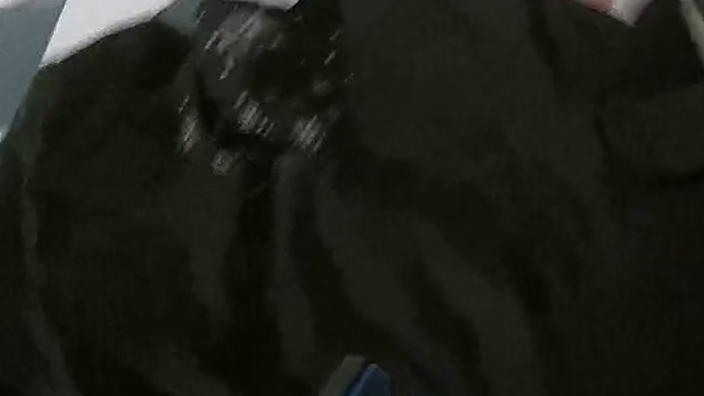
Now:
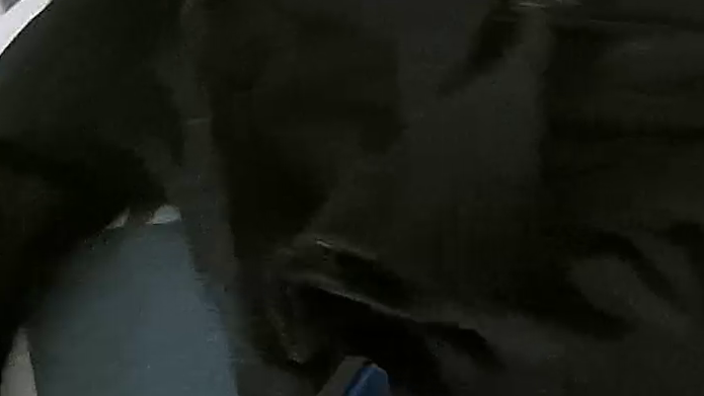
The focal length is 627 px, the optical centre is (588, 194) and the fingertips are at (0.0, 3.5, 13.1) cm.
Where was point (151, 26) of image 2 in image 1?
[7, 279]
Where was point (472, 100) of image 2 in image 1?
[256, 271]
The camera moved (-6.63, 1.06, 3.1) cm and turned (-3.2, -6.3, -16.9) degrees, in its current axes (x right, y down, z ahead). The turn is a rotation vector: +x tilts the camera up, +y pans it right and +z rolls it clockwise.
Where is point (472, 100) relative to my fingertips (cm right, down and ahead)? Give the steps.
In image 1: (256, 271)
Lens distortion: too large to triangulate
Estimated depth ~ 18.0 cm
Right of the camera = (x - centre x) * depth / focal length = (472 - 588) * 18.0 / 627 = -3.3 cm
Down from the camera = (y - centre y) * depth / focal length = (100 - 194) * 18.0 / 627 = -2.7 cm
Offset = (right, down, depth) - fingertips = (-3.3, -2.7, 18.0) - (0.0, 3.5, 13.1) = (-3.3, -6.2, 4.9) cm
Between the fingers? no
